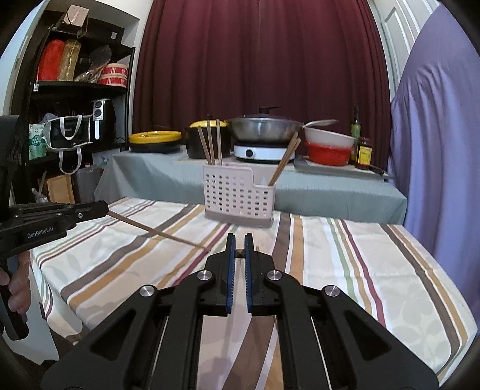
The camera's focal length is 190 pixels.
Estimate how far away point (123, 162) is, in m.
0.789
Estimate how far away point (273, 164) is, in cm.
68.9
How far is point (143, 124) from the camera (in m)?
1.190
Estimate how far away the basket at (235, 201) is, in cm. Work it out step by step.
Real size: about 18.6 cm
Edges: (204, 193), (274, 199)
Apparent size = sqrt((274 - 204)^2 + (199 - 193)^2) = 70 px
Depth = focal length * real size / apparent size = 190 * 18.6 / 70 = 50.5 cm
